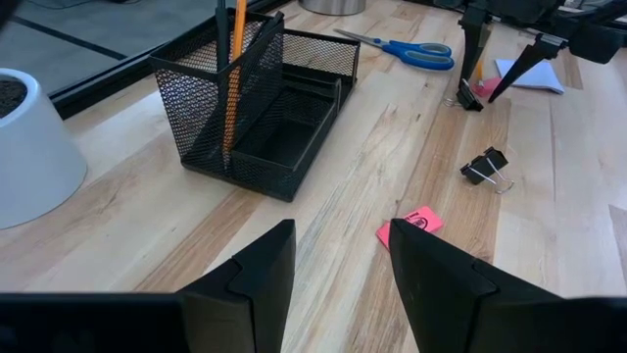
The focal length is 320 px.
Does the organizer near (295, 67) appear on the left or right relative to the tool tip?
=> Left, as far as I can tell.
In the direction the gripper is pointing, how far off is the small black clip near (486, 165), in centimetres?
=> About 16.2 cm along the axis.
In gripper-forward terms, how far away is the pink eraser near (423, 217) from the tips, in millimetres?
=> Still 125 mm.
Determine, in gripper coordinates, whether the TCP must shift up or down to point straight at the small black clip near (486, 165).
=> It's down.
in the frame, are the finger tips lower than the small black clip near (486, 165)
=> Yes.
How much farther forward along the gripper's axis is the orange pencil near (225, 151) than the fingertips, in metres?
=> Approx. 0.139 m.
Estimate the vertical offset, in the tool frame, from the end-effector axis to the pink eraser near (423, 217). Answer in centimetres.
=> Go 5.6 cm down.
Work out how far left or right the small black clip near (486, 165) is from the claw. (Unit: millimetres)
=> Looks like 135 mm right.
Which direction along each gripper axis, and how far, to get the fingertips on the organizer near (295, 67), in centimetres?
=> The gripper should go 3.7 cm left, 5.3 cm up and 32.2 cm forward.
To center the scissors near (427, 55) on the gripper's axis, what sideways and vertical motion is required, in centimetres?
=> The alignment correction needed for the scissors near (427, 55) in the tool frame is 14.3 cm right and 6.8 cm up.
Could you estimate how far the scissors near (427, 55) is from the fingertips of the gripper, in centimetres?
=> 40.4 cm from the fingertips.
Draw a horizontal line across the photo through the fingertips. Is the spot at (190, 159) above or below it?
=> In the photo, the spot at (190, 159) is above the fingertips.
